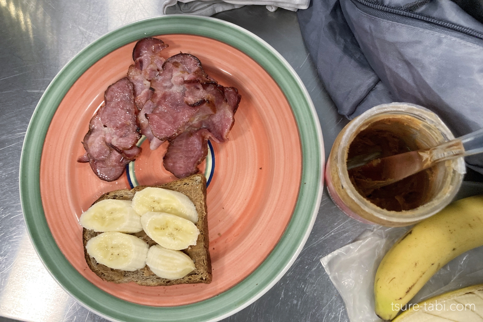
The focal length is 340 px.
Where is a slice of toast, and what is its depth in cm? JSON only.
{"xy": [193, 251], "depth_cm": 29.2}
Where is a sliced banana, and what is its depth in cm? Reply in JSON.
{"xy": [165, 203], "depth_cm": 28.5}
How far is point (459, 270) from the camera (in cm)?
31.5
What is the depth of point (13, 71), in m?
0.37
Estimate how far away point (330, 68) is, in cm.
31.6
